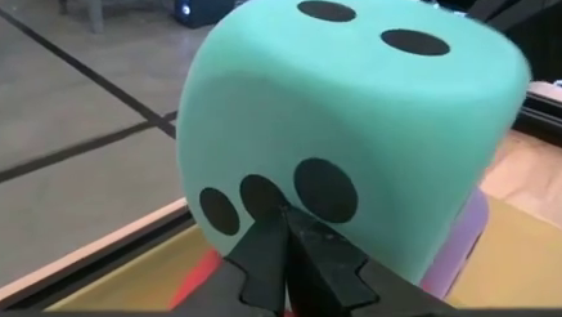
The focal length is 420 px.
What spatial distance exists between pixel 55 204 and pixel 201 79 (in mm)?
1609

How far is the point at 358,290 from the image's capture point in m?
0.07

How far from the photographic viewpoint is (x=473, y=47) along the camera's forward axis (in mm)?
102

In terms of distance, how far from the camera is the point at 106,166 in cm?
170.5

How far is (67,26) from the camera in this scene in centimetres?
309.3

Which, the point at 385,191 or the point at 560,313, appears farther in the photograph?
the point at 385,191

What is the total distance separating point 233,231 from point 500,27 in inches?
4.30

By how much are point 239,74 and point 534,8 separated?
0.11 metres

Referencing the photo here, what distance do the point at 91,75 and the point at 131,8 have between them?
148.4 centimetres

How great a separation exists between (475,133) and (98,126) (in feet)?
6.88

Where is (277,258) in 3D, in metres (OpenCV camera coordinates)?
(-0.001, 0.018, 0.076)

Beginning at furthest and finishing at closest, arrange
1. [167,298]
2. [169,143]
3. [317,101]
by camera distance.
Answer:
[169,143] → [167,298] → [317,101]

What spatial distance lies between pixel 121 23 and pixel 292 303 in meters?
3.62

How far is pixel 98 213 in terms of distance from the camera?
1471mm

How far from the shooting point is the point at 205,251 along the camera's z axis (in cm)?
26.0

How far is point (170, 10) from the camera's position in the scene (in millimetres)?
3674

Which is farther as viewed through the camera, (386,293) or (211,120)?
(211,120)

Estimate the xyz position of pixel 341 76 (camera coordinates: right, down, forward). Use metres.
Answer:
(0.012, -0.017, 0.085)

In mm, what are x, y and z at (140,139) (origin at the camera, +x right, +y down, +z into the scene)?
(-657, -87, 1908)

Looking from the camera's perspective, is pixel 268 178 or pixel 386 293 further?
pixel 268 178

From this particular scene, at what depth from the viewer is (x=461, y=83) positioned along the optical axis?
87 millimetres

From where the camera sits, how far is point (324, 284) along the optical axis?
0.232 feet

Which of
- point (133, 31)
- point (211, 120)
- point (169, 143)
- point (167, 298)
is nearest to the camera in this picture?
point (211, 120)
